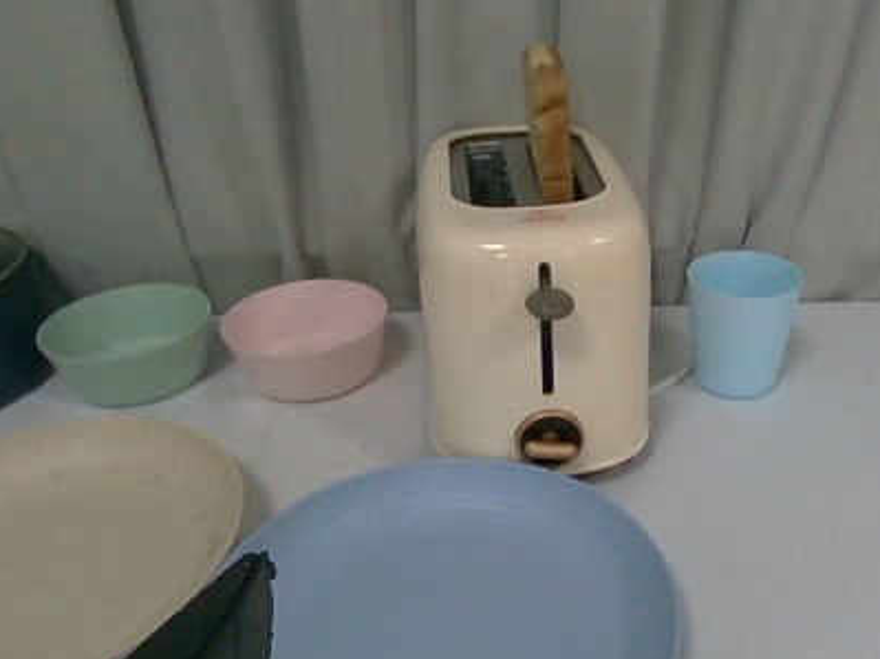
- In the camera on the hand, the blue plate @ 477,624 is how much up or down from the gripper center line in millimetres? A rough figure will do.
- 260 mm down
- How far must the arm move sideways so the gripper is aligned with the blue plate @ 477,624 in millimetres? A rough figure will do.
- 33 mm to the left
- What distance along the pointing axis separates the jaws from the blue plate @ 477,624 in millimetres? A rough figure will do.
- 234 mm
